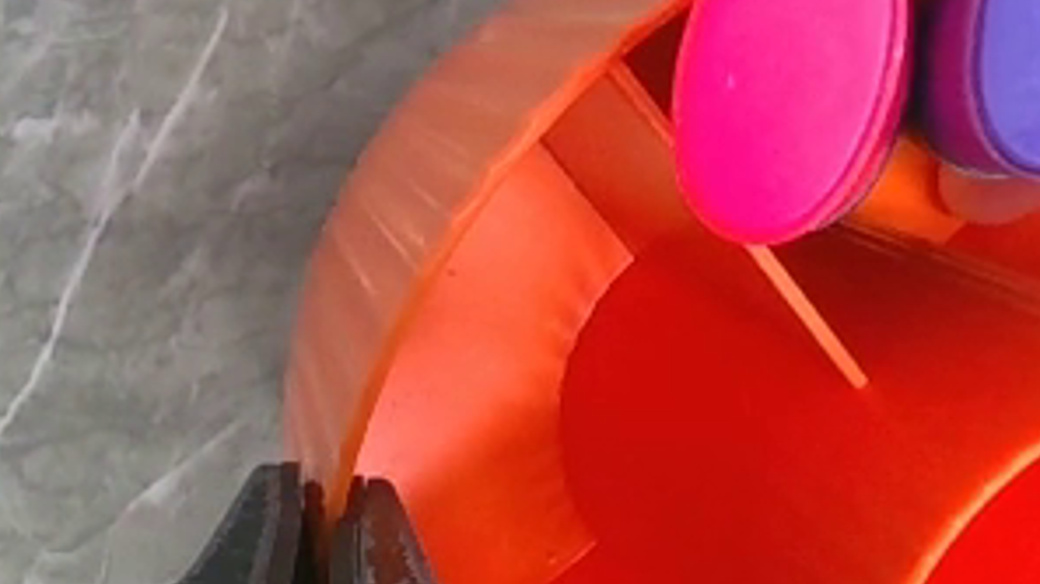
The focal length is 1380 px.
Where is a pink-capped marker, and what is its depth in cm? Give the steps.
Location: (796, 33)
Edges: (677, 64), (908, 64)
Span in pixels = 908 - 677 = 231 px
Physical span ≈ 1.9 cm
Depth = focal length * physical span / span in pixels = 1380 * 1.9 / 231 = 11.4 cm
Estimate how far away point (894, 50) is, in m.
0.113
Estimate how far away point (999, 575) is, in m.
0.174
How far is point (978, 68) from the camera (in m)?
0.115
